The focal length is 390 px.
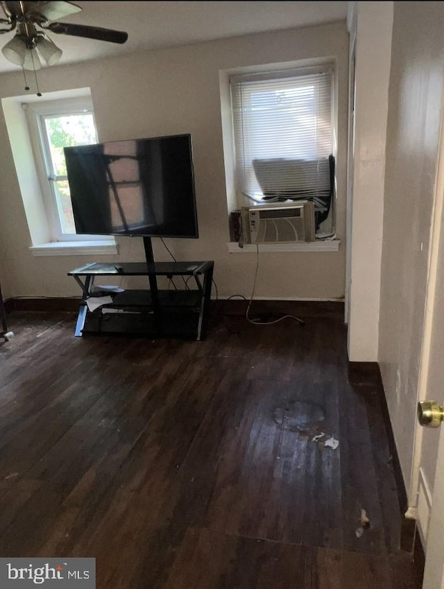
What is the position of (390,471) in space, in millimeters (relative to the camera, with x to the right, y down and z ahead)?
(698, 735, 1636)

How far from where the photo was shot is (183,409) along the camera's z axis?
86.0 inches

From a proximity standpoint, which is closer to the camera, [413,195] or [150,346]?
[413,195]

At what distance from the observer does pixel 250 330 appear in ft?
10.5

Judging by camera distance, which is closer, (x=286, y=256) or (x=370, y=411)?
(x=370, y=411)

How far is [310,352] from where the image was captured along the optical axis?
2748 mm

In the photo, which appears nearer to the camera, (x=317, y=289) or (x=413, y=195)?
(x=413, y=195)

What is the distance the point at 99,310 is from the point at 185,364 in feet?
3.87

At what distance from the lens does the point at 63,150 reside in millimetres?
3324

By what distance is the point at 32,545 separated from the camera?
1.41 meters

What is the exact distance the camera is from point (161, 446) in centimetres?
189

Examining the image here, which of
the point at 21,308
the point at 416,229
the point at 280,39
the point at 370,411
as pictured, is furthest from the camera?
the point at 21,308

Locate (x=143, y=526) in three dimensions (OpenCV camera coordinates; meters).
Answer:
(-0.29, 0.86, 1.46)

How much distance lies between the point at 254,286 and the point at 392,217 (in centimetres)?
176

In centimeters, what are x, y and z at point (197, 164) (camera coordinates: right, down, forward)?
(-20, -108, 326)

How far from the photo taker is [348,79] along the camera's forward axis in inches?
109

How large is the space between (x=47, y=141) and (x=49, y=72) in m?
0.72

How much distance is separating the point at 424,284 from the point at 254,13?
1042mm

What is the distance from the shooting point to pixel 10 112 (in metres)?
3.60

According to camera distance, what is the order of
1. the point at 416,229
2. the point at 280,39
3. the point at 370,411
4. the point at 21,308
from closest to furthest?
the point at 416,229 → the point at 370,411 → the point at 280,39 → the point at 21,308

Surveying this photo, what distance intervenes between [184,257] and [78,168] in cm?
111

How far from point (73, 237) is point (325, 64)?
9.16 ft

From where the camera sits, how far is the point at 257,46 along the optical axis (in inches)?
113
